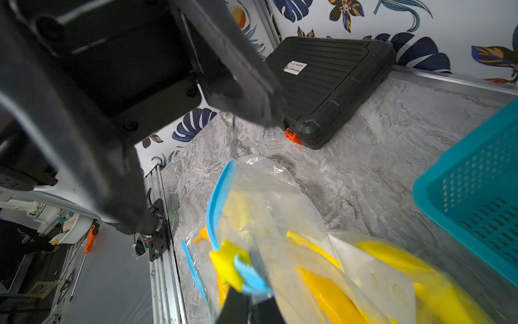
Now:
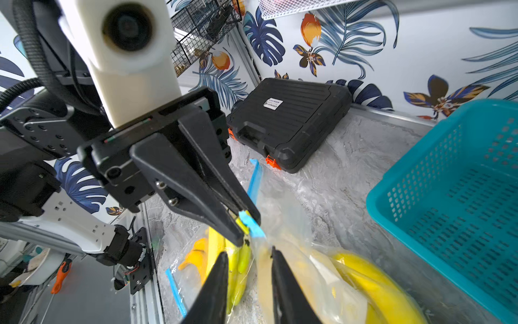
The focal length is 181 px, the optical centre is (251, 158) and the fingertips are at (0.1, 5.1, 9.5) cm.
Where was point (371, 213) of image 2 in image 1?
[417, 202]
